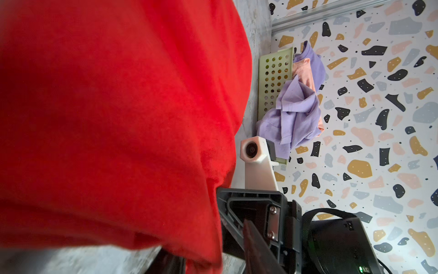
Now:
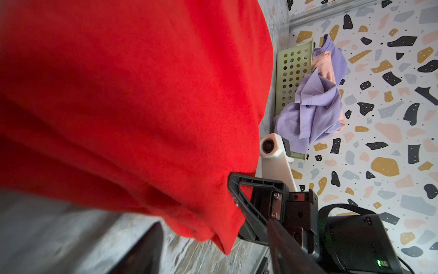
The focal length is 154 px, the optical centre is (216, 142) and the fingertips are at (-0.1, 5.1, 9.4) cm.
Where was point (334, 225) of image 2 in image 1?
[317, 230]
